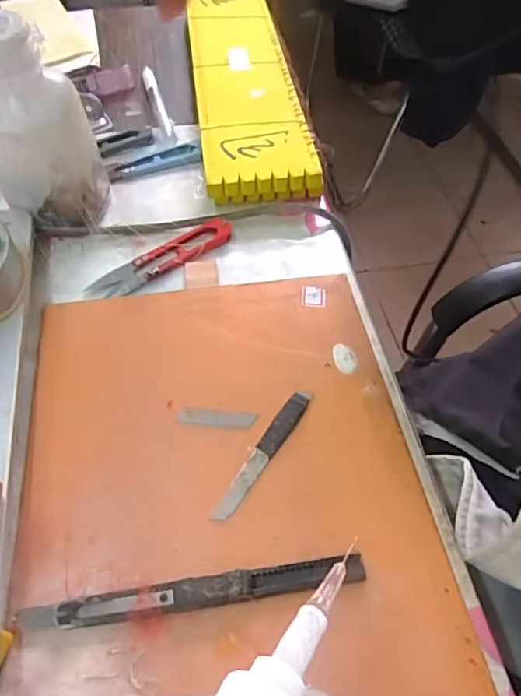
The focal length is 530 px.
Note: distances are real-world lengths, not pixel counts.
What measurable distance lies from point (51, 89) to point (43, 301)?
123 mm

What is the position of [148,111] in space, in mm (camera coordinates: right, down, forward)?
(-95, -202, 450)

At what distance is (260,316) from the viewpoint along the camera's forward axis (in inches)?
12.40

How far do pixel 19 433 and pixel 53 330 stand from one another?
2.67 inches

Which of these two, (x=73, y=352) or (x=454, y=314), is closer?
(x=73, y=352)

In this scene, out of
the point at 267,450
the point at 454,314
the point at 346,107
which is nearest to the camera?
the point at 267,450

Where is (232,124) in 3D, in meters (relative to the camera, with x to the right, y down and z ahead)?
(-0.021, -0.168, 0.395)

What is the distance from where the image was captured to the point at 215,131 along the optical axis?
1.281ft

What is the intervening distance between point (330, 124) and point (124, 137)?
134.2 centimetres

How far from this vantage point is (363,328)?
310 millimetres

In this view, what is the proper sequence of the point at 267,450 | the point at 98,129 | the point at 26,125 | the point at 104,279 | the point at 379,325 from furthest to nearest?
the point at 379,325
the point at 98,129
the point at 104,279
the point at 26,125
the point at 267,450

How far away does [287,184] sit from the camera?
363mm

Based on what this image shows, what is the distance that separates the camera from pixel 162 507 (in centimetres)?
24.5

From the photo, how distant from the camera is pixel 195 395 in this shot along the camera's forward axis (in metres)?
0.279

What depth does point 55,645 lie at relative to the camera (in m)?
0.210

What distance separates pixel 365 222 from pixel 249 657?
1.235 m

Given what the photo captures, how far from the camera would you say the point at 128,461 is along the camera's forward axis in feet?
0.848

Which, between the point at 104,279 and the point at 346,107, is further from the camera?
the point at 346,107

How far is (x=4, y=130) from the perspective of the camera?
0.293m

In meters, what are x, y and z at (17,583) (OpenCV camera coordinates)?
(-0.104, 0.100, 0.224)

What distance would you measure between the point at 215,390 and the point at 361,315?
10.4 cm

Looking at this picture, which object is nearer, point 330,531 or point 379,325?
point 330,531

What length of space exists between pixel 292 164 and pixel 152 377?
183mm
